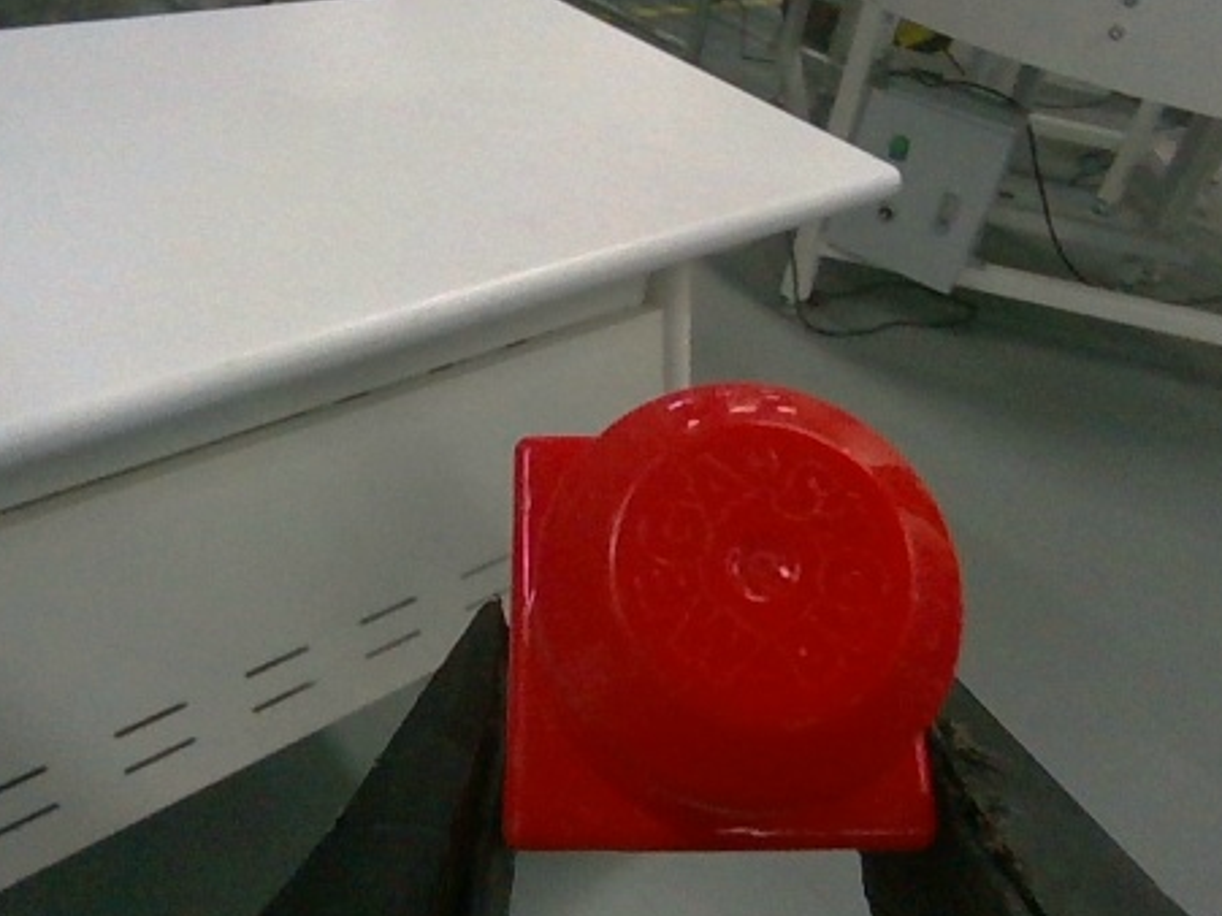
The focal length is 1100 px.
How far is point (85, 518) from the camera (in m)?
0.618
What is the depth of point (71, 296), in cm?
54.3
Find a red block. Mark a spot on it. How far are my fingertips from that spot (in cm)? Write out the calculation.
Where the fingertips would meet: pixel (680, 643), depth ~ 10.1 cm
Red block: pixel (730, 654), depth ~ 6.8 cm
Forward = object depth - fingertip depth = 6.8 - 10.1 = -3.3 cm
Right of the fingertips ~ 0.0 cm
Down from the fingertips ~ -0.7 cm
Distance = sqrt(forward**2 + right**2 + down**2) = sqrt((-3.3)**2 + 0.0**2 + (-0.7)**2) = 3.4 cm
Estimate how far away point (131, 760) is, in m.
0.706
